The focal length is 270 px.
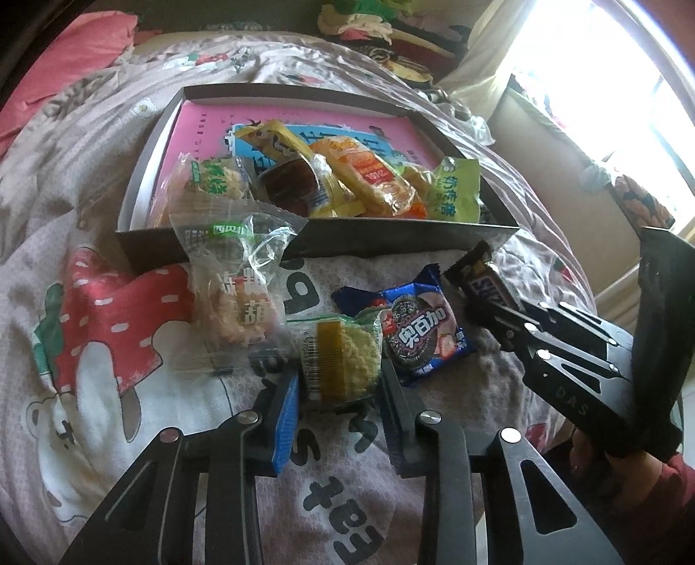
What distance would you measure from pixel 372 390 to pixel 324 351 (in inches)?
1.06

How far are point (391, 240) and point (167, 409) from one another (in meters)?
0.151

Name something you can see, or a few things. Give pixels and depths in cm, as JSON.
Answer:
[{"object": "small yellow cake packet", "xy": [343, 356], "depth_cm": 10.8}, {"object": "blue cookie packet", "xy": [423, 332], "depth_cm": 14.0}, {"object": "dark box", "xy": [391, 241], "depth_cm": 16.3}]

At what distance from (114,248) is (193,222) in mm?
54

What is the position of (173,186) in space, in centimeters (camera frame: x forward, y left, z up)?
(11.2, 8.9, 5.9)

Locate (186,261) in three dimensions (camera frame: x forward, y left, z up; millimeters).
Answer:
(118, 78, 18)

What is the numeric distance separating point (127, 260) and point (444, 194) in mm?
220

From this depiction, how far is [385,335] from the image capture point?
132mm

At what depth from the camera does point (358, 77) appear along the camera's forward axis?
46.7 cm

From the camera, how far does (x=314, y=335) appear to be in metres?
0.111

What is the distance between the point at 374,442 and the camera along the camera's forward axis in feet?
0.386

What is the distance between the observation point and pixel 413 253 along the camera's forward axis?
0.184 m

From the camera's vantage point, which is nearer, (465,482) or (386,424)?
(465,482)

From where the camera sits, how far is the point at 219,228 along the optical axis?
0.095 metres

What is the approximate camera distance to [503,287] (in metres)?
0.153

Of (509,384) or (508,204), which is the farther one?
(508,204)

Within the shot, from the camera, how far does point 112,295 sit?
0.085m

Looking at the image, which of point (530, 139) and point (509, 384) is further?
point (530, 139)
